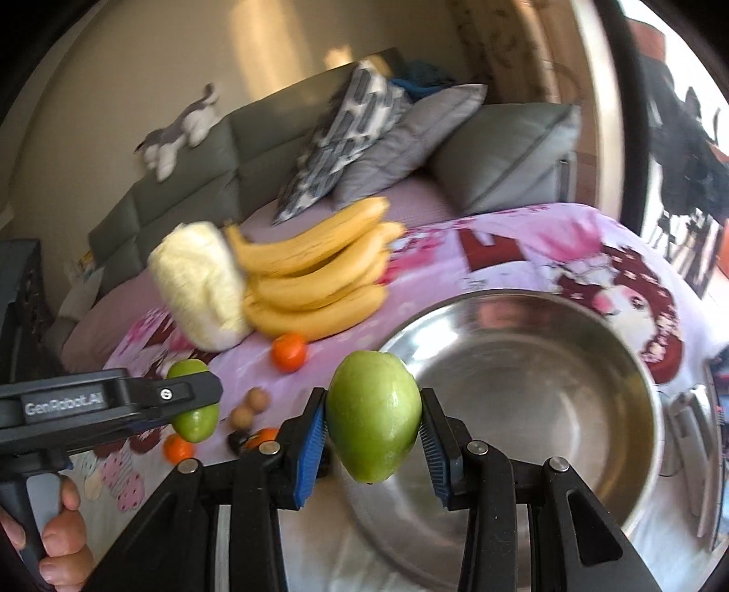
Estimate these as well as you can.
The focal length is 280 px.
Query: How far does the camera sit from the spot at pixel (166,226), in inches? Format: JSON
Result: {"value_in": 42.4}
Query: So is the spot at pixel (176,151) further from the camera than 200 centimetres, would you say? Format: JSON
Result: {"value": false}
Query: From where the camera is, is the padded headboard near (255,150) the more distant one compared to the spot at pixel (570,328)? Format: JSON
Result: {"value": true}
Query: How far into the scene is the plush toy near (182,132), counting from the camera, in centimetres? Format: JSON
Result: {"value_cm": 89.6}
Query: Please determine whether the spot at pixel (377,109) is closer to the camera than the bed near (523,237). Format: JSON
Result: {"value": false}
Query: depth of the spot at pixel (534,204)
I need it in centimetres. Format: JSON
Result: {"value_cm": 41.9}
